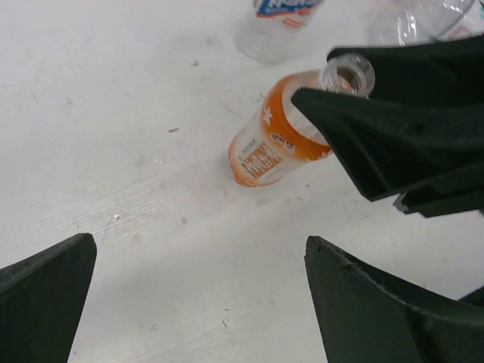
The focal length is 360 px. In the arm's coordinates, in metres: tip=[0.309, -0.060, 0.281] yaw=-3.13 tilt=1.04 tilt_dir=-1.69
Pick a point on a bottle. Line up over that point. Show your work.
Bottle: pixel (279, 143)
Going straight down, the gripper lands at: (158, 247)
Offset right in the image ≈ 0.071 m
Offset up in the image ≈ 0.072 m
Image right, in the arm's axes = (cos(yaw), sin(yaw)) = (cos(-3.13), sin(-3.13)) = (-1.000, -0.012)
Image up, in the arm's axes = (-sin(yaw), cos(yaw)) = (0.012, -1.000)
Move = offset right * image right + offset up * image up = 0.071 * (-1.000, -0.012) + 0.072 * (0.012, -1.000) = (-0.070, -0.073) m
Goal = tip + move = (0.309, -0.060) + (-0.070, -0.073) = (0.239, -0.133) m
Distance to move = sqrt((-0.070)^2 + (-0.073)^2) = 0.101 m
Lined up to begin with (within 0.02 m)? 0.101 >= 0.02, so no
